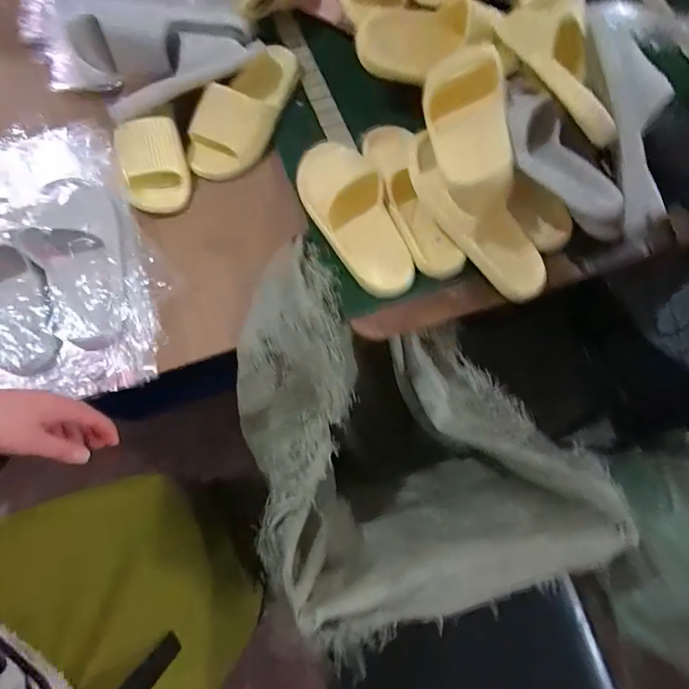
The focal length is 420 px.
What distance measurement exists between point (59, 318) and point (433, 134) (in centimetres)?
57.1

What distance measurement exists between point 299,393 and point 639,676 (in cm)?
144.4

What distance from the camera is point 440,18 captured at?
66.6 cm

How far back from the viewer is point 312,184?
636mm

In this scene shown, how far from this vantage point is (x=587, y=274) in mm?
646

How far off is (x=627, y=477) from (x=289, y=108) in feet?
4.039

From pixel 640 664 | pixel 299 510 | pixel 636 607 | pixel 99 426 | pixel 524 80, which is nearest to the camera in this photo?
pixel 99 426

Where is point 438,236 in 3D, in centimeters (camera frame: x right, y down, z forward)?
(13.8, -15.9, 62.0)

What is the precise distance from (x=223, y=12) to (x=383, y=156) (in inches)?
15.28

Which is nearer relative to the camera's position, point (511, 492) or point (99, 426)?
point (99, 426)

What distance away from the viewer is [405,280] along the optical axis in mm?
580

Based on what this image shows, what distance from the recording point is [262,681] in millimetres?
1271

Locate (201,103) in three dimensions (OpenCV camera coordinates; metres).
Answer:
(-0.229, -0.386, 0.674)

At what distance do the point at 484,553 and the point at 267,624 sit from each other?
93.9cm

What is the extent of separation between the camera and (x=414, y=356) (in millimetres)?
733

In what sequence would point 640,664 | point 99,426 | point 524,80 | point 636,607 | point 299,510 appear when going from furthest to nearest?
point 640,664 → point 636,607 → point 524,80 → point 299,510 → point 99,426

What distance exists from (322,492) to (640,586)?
88.7 cm

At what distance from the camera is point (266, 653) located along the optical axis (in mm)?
1159

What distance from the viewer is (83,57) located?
0.695 m

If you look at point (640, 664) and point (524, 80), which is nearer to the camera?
point (524, 80)

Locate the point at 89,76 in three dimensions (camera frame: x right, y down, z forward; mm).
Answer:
(-436, -457, 720)

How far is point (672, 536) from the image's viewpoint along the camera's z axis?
1027 millimetres

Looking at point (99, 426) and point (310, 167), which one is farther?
point (310, 167)
